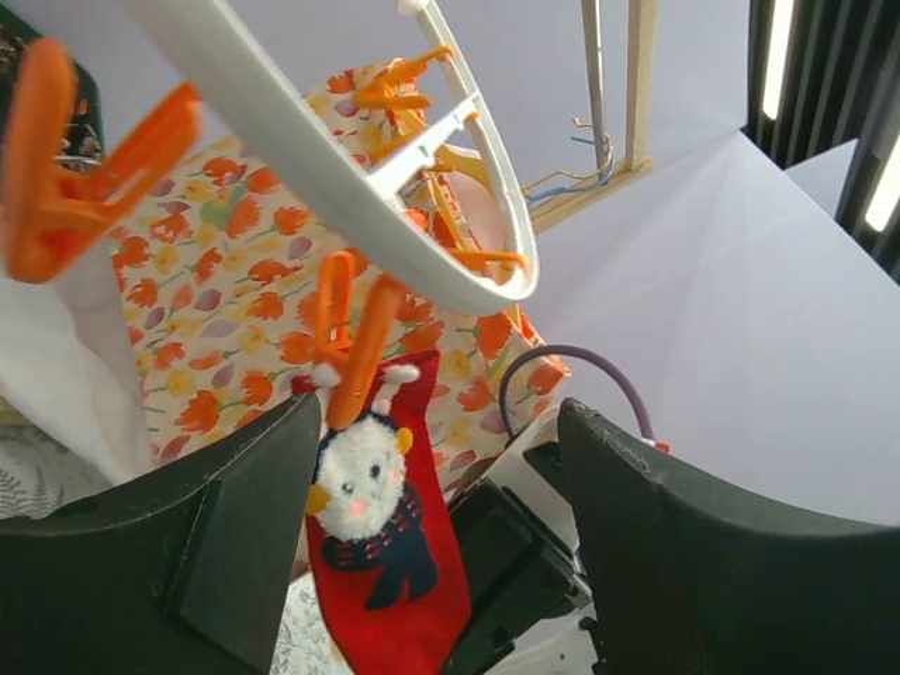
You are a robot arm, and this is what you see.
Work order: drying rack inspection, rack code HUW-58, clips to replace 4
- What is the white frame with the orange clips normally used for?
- hanging laundry to dry
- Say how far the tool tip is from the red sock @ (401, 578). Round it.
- Measured from the fingertips, the red sock @ (401, 578) is 11 cm away.
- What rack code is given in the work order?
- HUW-58
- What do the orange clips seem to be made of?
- They seem to be made of plastic.
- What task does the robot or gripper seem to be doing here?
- handling a sock at a clip hanger
